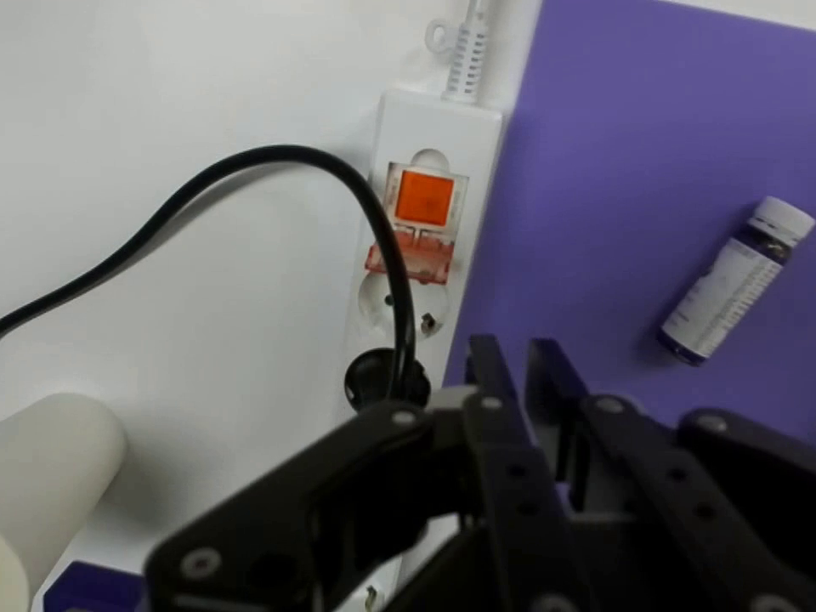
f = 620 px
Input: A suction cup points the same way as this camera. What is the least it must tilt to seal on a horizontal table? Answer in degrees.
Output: About 21 deg
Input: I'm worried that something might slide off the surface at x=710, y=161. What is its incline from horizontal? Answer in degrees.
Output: About 1 deg
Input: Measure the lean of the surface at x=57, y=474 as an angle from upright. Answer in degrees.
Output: About 10 deg
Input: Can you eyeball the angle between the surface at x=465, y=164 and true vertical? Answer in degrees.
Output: About 88 deg
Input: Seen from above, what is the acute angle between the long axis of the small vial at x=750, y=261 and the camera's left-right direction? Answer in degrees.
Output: About 60 deg
